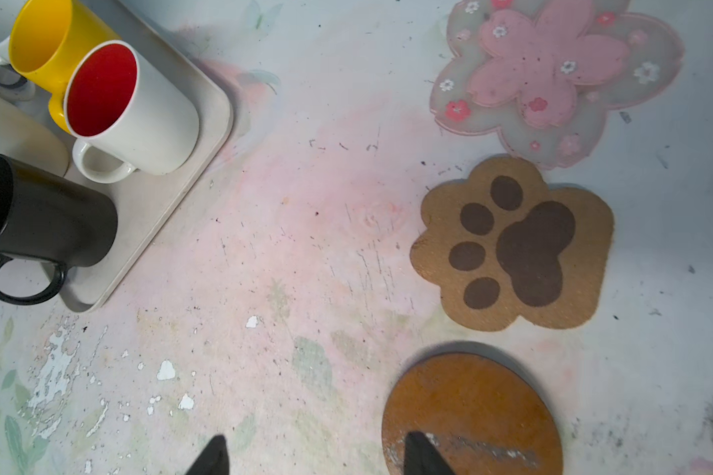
(1) With 0.4 meters more along my pointing direction, would I still be short of the pink flower coaster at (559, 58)? Yes or no?
Solution: No.
(2) What lateral offset separates the red-inside cup from the gripper's fingertips? Use m.
Solution: 0.187 to the left
(3) Would you need to slide right to line up with the cream rectangular tray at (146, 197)? Yes or no?
Solution: No.
(4) Estimate how far from the lens the brown disc at (459, 397) is. Use m. Digits only.
Solution: 0.231
(5) What's the remaining forward stroke to the cream rectangular tray? Use m. Digits only.
Solution: 0.290
